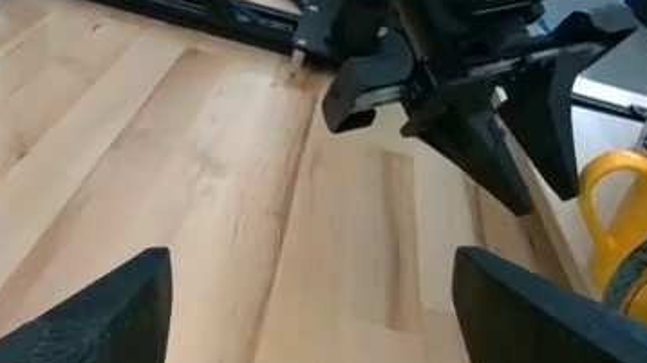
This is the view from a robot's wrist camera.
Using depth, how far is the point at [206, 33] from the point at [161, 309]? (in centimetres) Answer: I get 54.9 centimetres.
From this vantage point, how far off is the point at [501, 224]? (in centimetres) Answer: Approximately 47.2 centimetres.
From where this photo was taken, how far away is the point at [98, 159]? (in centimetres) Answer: 39.7 centimetres or so.
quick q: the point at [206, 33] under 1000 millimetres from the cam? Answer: Yes.
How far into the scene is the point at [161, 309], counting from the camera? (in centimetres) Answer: Its depth is about 9.5 centimetres.
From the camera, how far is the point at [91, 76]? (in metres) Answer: I'd say 0.481 metres.
